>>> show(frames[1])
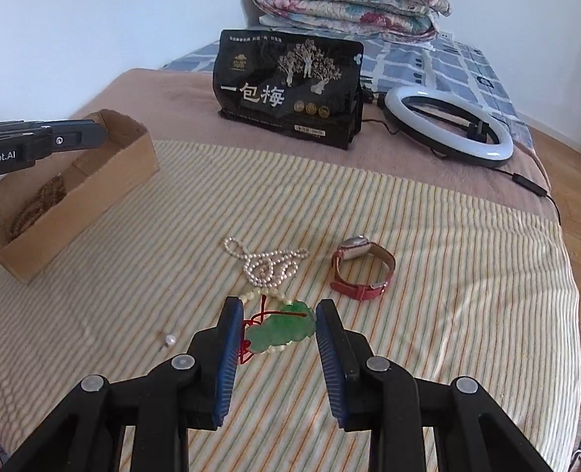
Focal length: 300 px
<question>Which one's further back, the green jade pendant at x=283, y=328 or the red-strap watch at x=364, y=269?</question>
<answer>The red-strap watch.</answer>
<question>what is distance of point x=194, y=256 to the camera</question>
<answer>About 11.5 in.</answer>
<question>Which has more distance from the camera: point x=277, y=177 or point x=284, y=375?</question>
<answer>Point x=277, y=177.</answer>
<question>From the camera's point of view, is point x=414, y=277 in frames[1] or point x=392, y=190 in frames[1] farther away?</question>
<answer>Point x=392, y=190 in frames[1].</answer>
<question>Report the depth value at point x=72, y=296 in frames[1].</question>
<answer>About 10.1 in.</answer>
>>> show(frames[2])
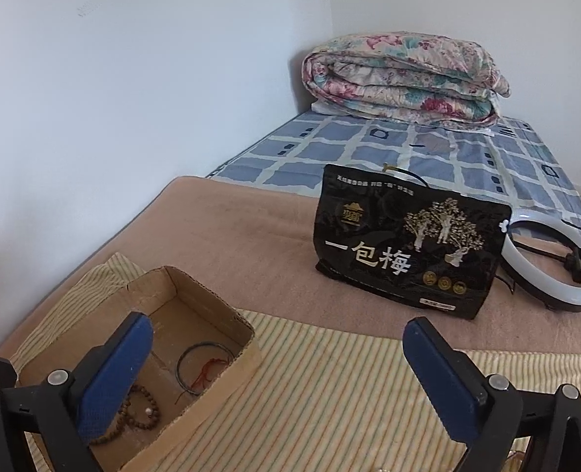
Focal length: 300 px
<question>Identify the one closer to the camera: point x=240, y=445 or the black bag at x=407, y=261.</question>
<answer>Point x=240, y=445.</answer>
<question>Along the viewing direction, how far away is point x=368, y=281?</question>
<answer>About 14.9 in.</answer>
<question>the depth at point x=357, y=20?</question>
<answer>About 46.2 in.</answer>
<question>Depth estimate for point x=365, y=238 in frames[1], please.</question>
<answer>About 11.1 in.</answer>
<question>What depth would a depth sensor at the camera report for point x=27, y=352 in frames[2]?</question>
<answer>About 11.9 in.</answer>
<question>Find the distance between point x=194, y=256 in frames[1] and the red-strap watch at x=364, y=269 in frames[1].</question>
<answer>About 6.6 in.</answer>
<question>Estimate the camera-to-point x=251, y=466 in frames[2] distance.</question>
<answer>About 8.6 in.</answer>
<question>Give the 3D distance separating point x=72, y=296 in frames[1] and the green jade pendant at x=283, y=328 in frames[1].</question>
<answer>About 10.4 in.</answer>
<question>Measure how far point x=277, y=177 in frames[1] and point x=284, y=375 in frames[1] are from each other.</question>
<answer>About 9.2 in.</answer>
